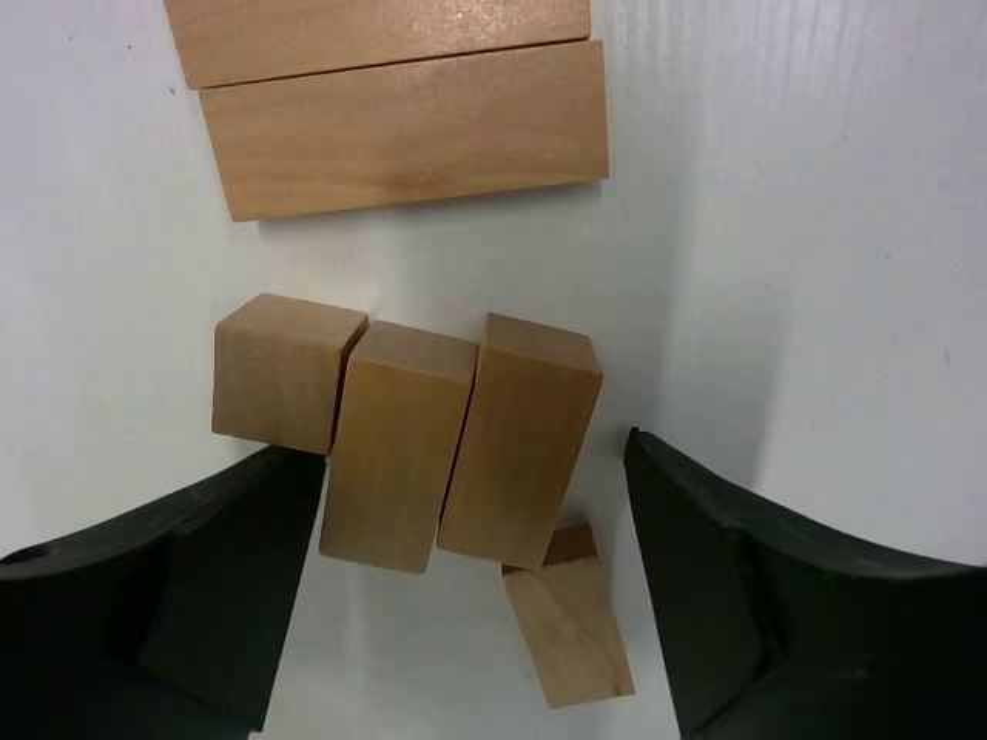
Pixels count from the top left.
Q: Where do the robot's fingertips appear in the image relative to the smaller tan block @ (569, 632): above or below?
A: above
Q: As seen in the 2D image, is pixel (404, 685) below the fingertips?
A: yes
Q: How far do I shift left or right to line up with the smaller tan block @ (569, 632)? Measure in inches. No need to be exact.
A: 1 inch right
